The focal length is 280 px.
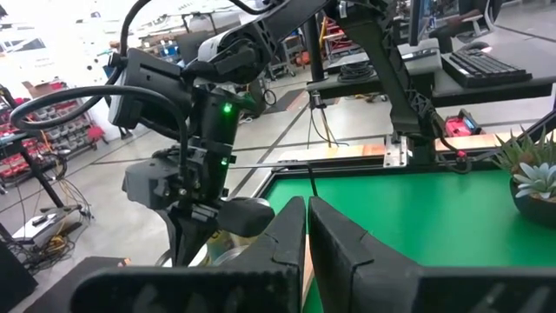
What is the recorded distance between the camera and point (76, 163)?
4843 millimetres

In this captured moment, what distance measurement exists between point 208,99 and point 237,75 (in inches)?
1.61

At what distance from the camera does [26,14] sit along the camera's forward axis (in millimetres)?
4459

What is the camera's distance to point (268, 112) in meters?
4.648

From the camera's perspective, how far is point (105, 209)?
9.706 feet

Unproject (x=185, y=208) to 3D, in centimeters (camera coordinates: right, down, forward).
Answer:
(-10.2, 5.3, 30.1)

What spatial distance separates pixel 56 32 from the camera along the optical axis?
4.748m

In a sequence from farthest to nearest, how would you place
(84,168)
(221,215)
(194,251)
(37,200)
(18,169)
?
(84,168), (18,169), (37,200), (194,251), (221,215)

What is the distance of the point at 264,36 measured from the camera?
0.316 meters

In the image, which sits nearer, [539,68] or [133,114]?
[133,114]

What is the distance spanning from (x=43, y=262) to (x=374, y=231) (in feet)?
9.476

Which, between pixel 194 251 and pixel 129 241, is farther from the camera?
pixel 129 241

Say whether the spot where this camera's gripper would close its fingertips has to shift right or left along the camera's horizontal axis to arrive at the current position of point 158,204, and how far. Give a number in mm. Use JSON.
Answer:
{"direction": "left", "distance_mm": 122}

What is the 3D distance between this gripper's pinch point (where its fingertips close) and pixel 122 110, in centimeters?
21.7

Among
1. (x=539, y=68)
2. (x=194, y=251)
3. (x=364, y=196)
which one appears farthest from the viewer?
(x=539, y=68)

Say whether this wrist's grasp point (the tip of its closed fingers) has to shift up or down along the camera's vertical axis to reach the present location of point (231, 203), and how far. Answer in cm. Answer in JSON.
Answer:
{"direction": "down", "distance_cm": 2.7}

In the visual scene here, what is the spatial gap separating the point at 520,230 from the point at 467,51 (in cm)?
94.8

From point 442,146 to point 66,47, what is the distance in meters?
6.206

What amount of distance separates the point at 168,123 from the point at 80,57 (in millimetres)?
6162

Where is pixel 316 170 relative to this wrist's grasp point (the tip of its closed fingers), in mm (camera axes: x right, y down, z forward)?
(84, 12, 622)

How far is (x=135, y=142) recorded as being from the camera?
5.090 metres

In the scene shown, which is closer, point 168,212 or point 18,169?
point 168,212

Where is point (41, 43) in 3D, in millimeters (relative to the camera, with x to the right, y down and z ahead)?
(-4007, -1941, 4663)

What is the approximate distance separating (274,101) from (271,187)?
4548 millimetres

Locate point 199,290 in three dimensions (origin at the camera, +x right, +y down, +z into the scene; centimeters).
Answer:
(-1.0, 1.7, 3.5)

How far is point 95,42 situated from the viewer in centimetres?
511.3

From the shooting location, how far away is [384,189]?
1.966ft
